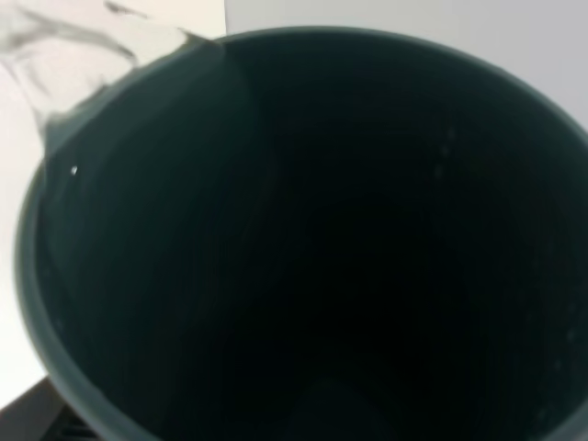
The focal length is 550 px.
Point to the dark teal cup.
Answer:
(303, 239)

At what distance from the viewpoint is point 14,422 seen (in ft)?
0.26

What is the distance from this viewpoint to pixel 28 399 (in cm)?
8.5

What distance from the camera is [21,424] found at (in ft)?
0.26
